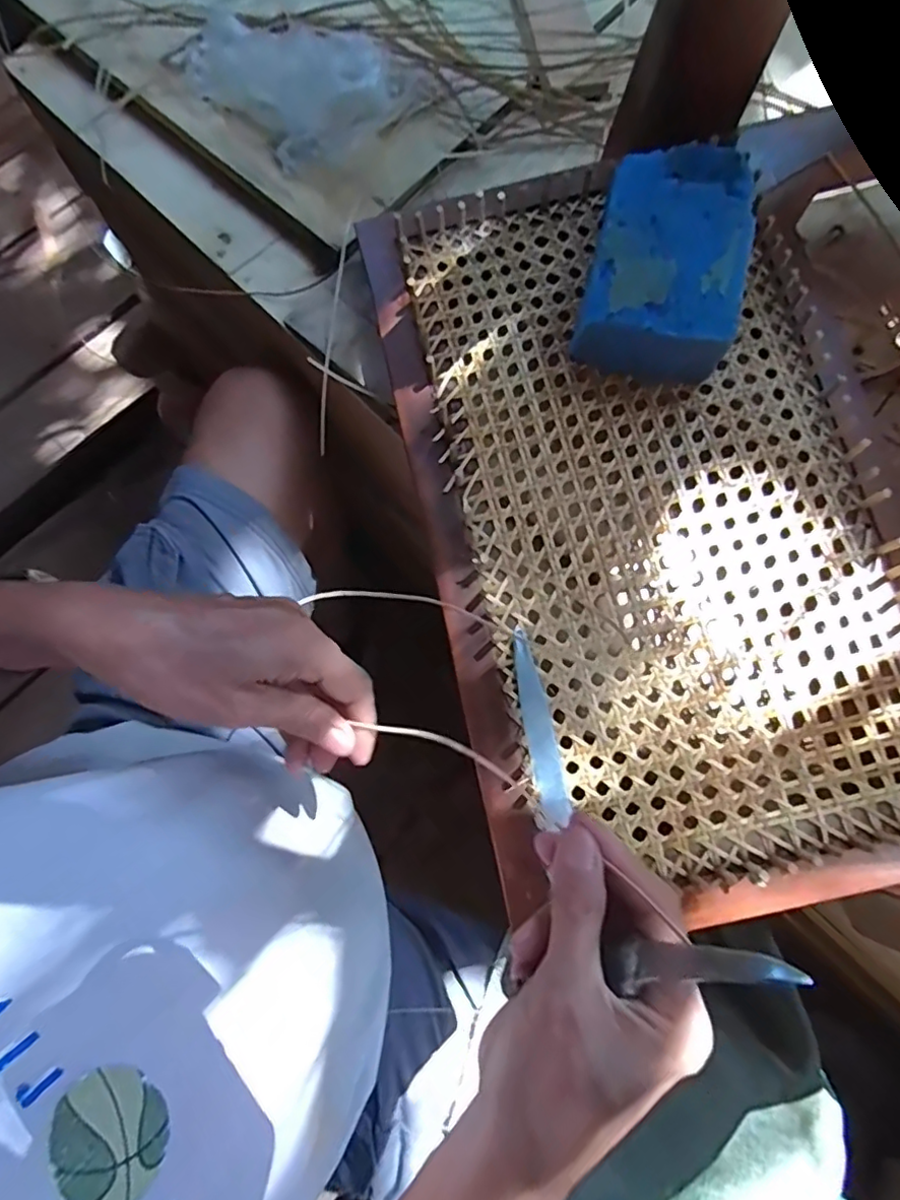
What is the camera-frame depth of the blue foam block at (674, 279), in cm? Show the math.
Edges: (703, 143), (644, 383)
True span across the line of sight ≈ 15.9 cm
Span in pixels = √((703 − 644)² + (383 − 143)²) = 247 px
Focal length ≈ 580 px
Depth = focal length × true span / span in pixels = 580 × 15.9 / 247 = 37.3 cm
